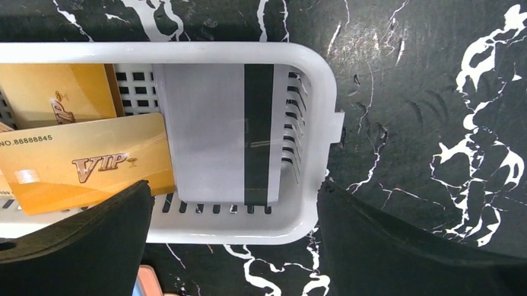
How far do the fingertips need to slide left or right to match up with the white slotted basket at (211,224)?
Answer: 1.2 cm to the left
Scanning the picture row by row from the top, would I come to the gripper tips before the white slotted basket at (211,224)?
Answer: yes
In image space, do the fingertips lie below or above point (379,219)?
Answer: above
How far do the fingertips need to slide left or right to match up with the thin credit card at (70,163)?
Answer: 8.6 cm to the left
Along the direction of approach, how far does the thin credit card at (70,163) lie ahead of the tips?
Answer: 2.3 cm
